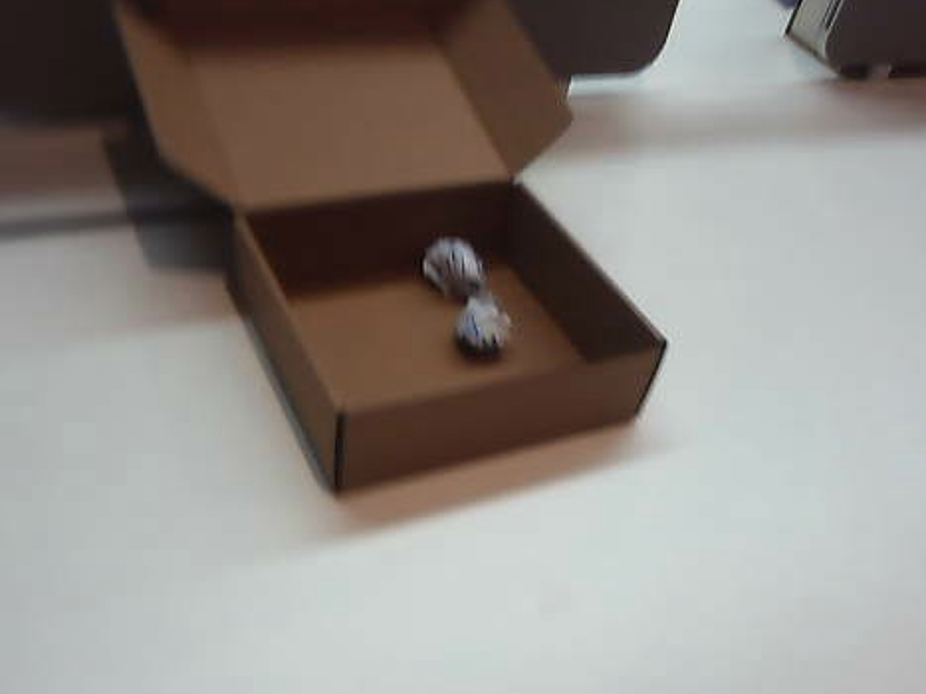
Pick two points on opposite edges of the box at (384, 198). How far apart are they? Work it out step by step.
Real size ~ 24.7 cm
Edges: (234, 260), (566, 124)
Size in the image = sqrt((566 - 234)**2 + (260 - 124)**2) = 359 px
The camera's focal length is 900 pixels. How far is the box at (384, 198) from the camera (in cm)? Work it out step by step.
Depth = focal length * real size / size in the image = 900 * 24.7 / 359 = 61.9 cm
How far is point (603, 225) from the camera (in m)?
0.715
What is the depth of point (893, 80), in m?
0.989
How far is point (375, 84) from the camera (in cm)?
64.9
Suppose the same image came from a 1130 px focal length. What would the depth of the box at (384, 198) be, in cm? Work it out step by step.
Depth = focal length * real size / size in the image = 1130 * 24.7 / 359 = 77.7 cm
